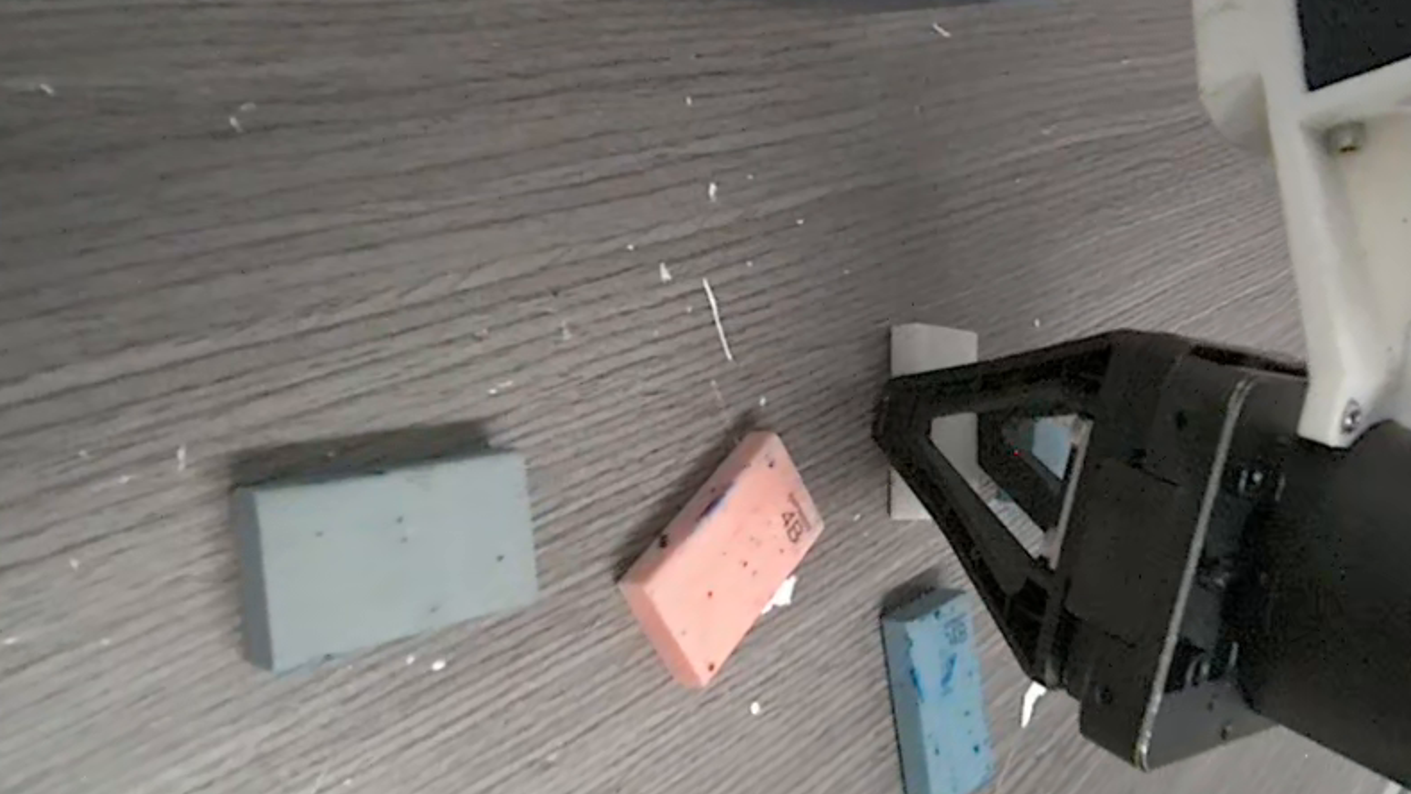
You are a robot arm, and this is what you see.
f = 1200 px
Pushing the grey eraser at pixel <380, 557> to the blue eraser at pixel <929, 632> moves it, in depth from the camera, farther
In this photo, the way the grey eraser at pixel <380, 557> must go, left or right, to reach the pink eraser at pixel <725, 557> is right.
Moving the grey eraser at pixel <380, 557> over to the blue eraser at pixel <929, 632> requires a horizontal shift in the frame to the right.
